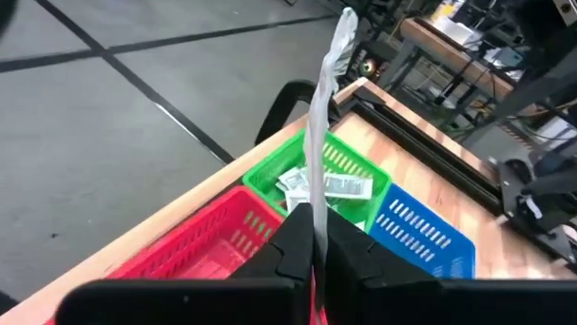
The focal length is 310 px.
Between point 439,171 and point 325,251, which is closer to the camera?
point 325,251

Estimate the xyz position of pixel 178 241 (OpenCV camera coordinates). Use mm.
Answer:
(-74, 53, 204)

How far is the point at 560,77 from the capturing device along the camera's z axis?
20.3 centimetres

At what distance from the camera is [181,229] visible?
0.202 m

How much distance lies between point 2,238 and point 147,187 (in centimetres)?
46.0

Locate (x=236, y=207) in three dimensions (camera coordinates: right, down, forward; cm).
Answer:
(-4.3, 3.7, 25.2)

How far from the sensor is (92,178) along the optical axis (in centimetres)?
116.9

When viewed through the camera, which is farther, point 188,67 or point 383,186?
point 188,67

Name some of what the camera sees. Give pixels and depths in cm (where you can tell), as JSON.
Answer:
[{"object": "strip", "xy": [323, 105]}, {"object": "red bin", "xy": [202, 247], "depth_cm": 24.8}]

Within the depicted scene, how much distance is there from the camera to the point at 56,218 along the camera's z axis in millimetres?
1015

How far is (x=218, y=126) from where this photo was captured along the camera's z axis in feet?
5.524

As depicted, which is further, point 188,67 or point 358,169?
point 188,67

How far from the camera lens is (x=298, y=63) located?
8.963 feet

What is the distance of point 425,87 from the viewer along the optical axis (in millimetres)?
2962

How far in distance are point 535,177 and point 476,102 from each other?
2.523 m

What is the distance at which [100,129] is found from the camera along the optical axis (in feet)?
4.397

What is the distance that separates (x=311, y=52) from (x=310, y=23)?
893 millimetres

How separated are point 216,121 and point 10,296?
3.708ft
